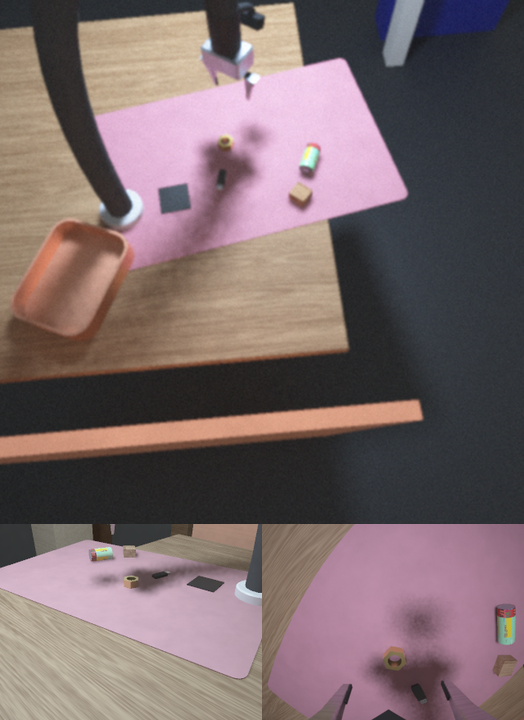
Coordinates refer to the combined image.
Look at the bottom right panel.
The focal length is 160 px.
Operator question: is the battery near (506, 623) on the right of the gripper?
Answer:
yes
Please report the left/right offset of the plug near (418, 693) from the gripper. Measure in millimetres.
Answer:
right: 44 millimetres
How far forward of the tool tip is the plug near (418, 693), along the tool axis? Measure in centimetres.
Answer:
11.8 centimetres
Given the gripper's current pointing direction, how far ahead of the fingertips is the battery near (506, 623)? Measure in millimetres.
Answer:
95 millimetres
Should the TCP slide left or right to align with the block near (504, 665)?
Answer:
right
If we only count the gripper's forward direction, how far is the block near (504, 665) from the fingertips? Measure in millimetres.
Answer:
100 millimetres
